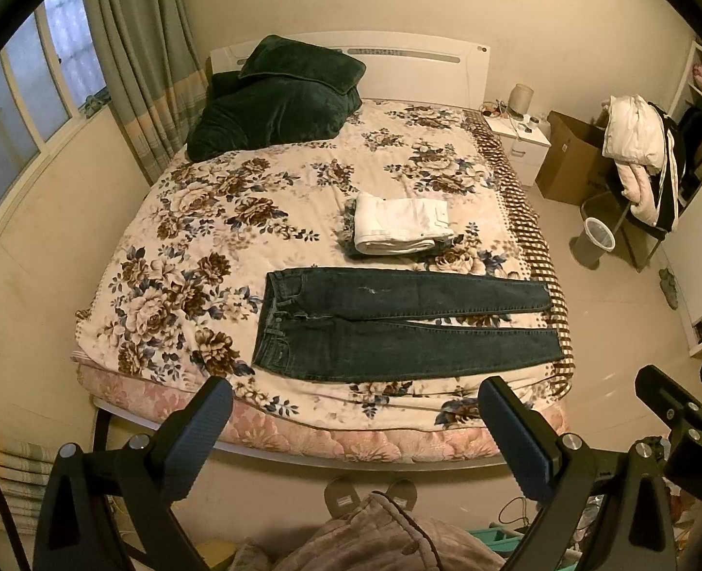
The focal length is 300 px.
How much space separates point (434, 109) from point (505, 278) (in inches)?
51.36

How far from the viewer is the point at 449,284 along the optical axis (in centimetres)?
86.9

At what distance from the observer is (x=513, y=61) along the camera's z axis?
1351 millimetres

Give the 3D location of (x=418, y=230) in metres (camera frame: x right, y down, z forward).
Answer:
(0.200, -0.164, 0.856)

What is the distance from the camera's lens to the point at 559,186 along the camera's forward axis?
1742 millimetres

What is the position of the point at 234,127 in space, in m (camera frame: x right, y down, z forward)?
(-0.598, -0.810, 1.283)

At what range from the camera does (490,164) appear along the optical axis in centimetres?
124.5

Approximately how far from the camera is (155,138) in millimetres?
1263

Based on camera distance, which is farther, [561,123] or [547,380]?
[561,123]

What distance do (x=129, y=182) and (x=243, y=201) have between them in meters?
0.854

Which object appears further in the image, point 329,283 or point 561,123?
point 561,123

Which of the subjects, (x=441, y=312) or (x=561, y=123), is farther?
(x=561, y=123)

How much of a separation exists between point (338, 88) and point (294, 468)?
183.4cm

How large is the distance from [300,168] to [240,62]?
3.784ft

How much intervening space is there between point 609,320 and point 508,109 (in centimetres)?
160.4

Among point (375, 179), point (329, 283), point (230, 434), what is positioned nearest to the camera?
point (230, 434)

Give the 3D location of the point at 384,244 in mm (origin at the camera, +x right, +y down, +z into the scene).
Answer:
(98, -118, 853)

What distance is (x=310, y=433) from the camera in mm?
684

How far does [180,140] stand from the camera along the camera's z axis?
4.898 ft

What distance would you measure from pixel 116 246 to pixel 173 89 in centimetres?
103.6

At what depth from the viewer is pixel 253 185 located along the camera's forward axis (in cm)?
116.5

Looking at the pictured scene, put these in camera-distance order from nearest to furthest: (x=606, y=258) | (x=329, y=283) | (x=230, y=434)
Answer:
(x=230, y=434) < (x=329, y=283) < (x=606, y=258)

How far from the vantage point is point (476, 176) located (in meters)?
1.192
